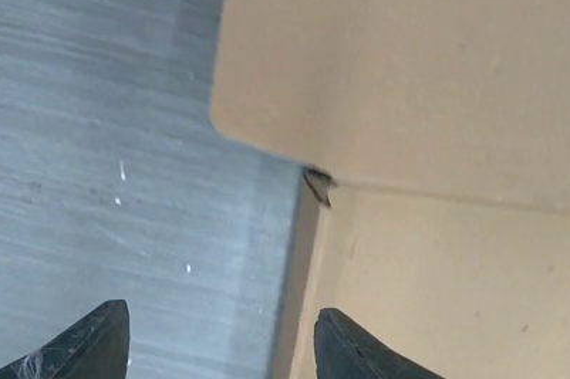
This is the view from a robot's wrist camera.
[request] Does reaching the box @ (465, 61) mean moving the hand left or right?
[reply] right
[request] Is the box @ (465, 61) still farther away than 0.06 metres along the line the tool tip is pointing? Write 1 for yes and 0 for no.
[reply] 1
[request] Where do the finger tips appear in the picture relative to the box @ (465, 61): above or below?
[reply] below
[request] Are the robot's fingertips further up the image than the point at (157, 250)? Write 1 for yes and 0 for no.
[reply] 0
